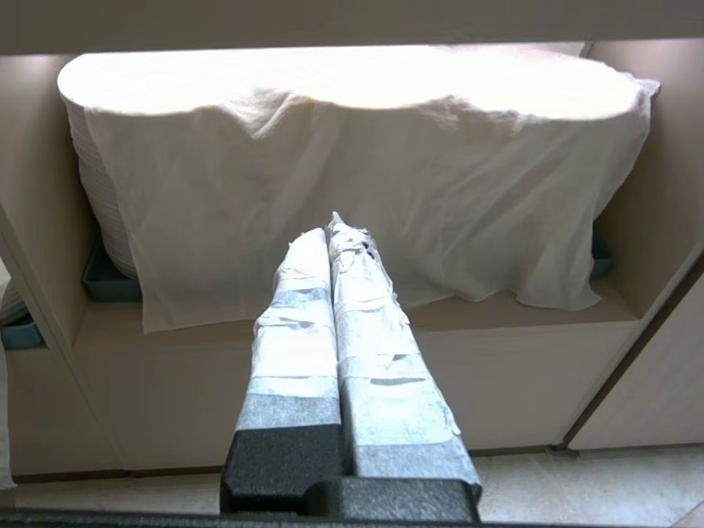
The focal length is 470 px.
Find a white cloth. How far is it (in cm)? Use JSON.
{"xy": [346, 184], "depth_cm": 59.3}
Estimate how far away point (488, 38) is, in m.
0.389
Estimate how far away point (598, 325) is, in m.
0.661
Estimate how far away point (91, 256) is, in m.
0.696
